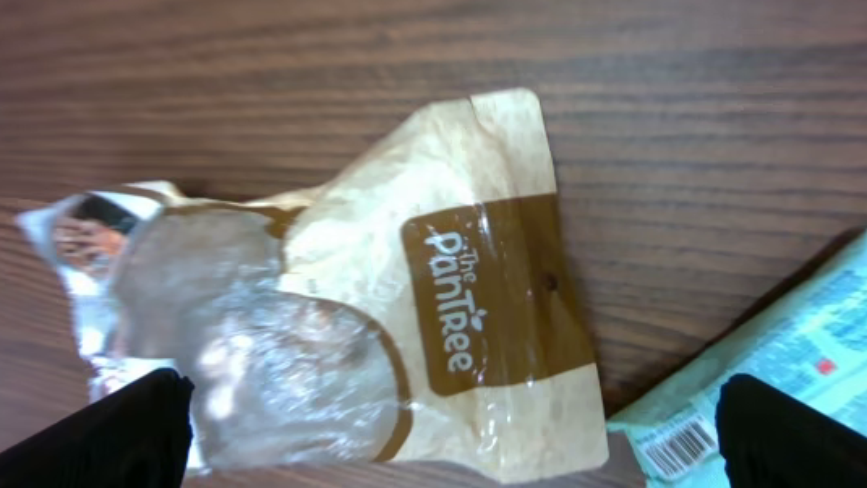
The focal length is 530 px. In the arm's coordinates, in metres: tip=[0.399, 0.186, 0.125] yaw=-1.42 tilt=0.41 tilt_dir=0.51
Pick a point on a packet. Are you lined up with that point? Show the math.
Packet: pixel (354, 303)
Spot straight below the gripper: (510, 287)
Gap right in the picture ≈ -0.060 m
Gap up in the picture ≈ -0.007 m
Picture right, in the arm's axes = (cos(yaw), sin(yaw)) = (cos(-1.42), sin(-1.42)) = (0.150, -0.989)
Picture up, in the arm's axes = (-sin(yaw), cos(yaw)) = (0.989, 0.150)
Move = gap right × picture right + gap up × picture up = -0.060 × (0.150, -0.989) + (-0.007) × (0.989, 0.150) = (-0.016, 0.058) m
New position = tip + move = (0.399, 0.186) + (-0.016, 0.058) = (0.383, 0.244) m
Distance to move = √((-0.016)² + 0.058²) = 0.060 m
Lined up (within 0.02 m)? 0.060 ≥ 0.02, so no
